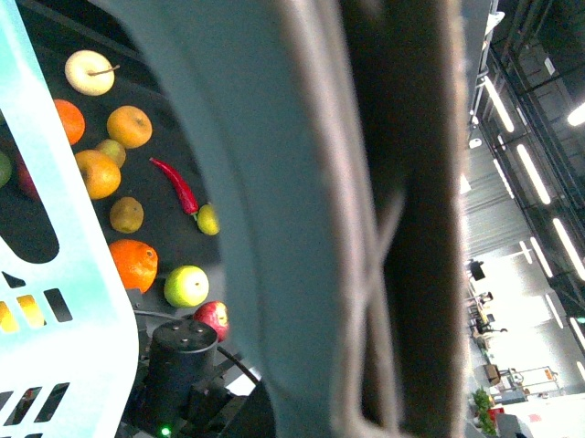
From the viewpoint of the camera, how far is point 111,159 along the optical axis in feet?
2.014

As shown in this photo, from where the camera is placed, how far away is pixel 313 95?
56 mm

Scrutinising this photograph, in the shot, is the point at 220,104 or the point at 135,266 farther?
the point at 135,266

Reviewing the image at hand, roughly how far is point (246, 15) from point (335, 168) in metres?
0.027

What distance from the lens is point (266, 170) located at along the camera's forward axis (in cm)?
6.2

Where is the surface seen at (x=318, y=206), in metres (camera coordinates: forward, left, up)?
(0.061, -0.004, 0.003)

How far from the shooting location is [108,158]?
1.987 ft

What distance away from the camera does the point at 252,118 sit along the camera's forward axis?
0.060 meters

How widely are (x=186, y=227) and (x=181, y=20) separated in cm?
78.7

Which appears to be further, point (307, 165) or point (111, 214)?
point (111, 214)

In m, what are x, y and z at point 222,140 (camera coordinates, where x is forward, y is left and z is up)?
(0.065, 0.012, 0.015)

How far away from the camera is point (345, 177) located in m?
0.061

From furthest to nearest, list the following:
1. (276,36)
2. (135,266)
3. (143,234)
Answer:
(143,234)
(135,266)
(276,36)

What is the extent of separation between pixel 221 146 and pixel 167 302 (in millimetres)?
685

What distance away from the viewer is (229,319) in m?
0.083

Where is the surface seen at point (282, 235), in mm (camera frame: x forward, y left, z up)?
(65, 2, -2)

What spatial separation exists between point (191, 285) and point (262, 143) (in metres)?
0.659

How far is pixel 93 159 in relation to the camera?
0.582 meters

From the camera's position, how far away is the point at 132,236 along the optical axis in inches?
26.63

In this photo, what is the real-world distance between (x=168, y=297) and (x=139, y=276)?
0.416ft

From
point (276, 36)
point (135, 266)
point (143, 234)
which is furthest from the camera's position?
point (143, 234)

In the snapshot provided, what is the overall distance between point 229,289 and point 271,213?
2.3 cm
